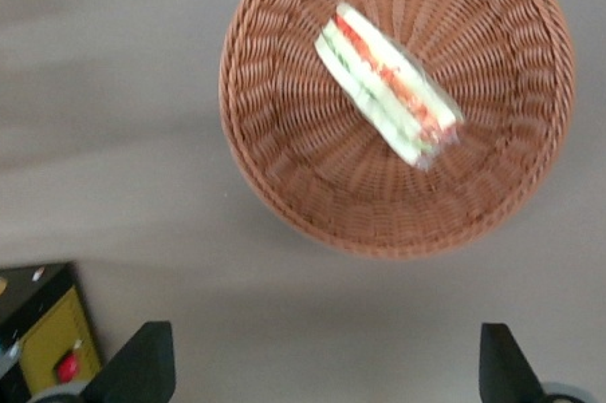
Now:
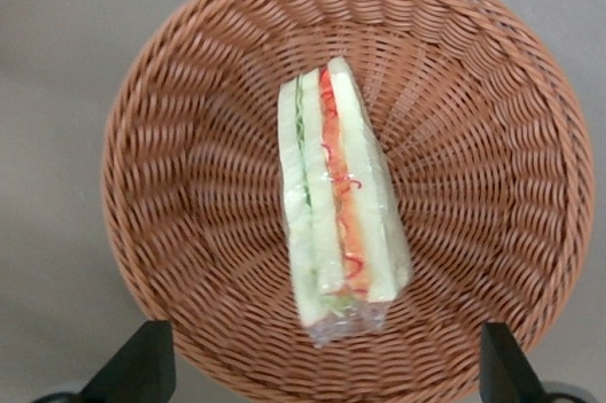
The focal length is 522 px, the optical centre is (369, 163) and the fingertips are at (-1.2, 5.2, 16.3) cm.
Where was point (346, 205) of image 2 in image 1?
[397, 84]
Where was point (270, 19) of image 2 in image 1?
[283, 5]
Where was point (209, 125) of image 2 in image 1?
[282, 98]
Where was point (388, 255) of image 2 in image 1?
[438, 97]
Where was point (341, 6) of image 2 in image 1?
out of view
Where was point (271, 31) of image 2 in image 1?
[288, 13]
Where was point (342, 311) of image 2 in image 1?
[430, 145]
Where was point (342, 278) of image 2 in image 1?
[418, 125]
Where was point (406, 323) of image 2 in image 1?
[482, 158]
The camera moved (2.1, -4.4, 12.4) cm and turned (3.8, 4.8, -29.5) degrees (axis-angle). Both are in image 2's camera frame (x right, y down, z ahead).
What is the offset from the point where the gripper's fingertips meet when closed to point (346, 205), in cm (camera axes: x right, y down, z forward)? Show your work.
Same point in image 1: (397, 84)
Lens distortion: small
With the camera's turn undone = (397, 84) rotated by (-3.8, -4.8, 29.5) degrees = (381, 131)
Parallax in y = 131 - 205 = -74 px
Pixels from centre = 131 - 163 = -32 px
Depth = (focal length * move down - pixels from centre * move ahead) / parallax = (522 * (-4.4) - (-32) * 12.4) / (-74) = (-2296.8 - (-396.8)) / (-74) = -1900 / (-74) = 25.7 cm
Right of the camera = (x - centre x) * depth / focal length = (346 - 369) * 25.7 / 522 = -1.1 cm
Down from the camera = (y - centre y) * depth / focal length = (205 - 163) * 25.7 / 522 = 2.1 cm
Offset = (right, down, depth) - fingertips = (-1.1, 2.1, 25.7) - (-1.2, 5.2, 16.3) = (0.1, -3.1, 9.4) cm
Between the fingers? no
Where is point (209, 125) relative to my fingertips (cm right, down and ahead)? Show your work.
Same point in image 1: (282, 98)
Lens distortion: small
With the camera's turn undone = (282, 98) rotated by (-3.8, -4.8, 29.5) degrees = (274, 85)
Parallax in x = 274 - 209 = 65 px
Pixels from centre = 274 - 369 = -95 px
Depth = (focal length * move right - pixels from centre * move ahead) / parallax = (522 * 2.1 - (-95) * 12.4) / 65 = (1096.2 - (-1178)) / 65 = 2274.2 / 65 = 35.0 cm
Right of the camera = (x - centre x) * depth / focal length = (209 - 369) * 35.0 / 522 = -10.7 cm
Down from the camera = (y - centre y) * depth / focal length = (125 - 163) * 35.0 / 522 = -2.5 cm
Offset = (right, down, depth) - fingertips = (-10.7, -2.5, 35.0) - (-1.2, 5.2, 16.3) = (-9.5, -7.7, 18.7) cm
Between the fingers? no
